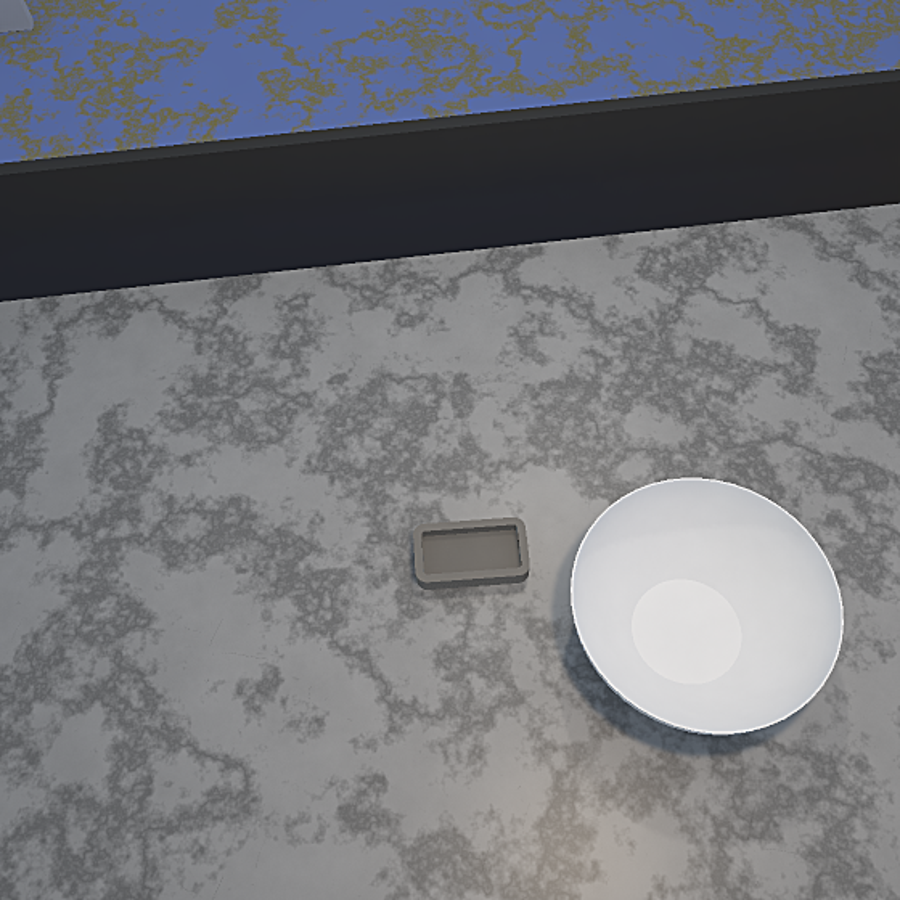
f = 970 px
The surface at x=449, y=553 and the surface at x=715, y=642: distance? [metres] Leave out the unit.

0.290

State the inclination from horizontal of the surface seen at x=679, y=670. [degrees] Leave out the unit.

0

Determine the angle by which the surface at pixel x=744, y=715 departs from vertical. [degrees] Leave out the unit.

35

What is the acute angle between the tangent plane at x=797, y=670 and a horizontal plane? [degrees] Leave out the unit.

55

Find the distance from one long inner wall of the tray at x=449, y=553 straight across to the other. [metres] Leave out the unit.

0.050

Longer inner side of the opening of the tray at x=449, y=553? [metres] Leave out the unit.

0.103

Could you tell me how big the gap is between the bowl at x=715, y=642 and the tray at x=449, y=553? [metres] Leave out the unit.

0.072

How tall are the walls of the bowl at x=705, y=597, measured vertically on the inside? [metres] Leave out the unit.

0.097

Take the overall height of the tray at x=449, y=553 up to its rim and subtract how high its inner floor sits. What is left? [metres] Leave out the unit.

0.013

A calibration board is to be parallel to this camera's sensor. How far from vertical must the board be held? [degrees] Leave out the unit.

61

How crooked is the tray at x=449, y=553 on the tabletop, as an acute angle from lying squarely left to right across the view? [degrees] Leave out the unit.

4

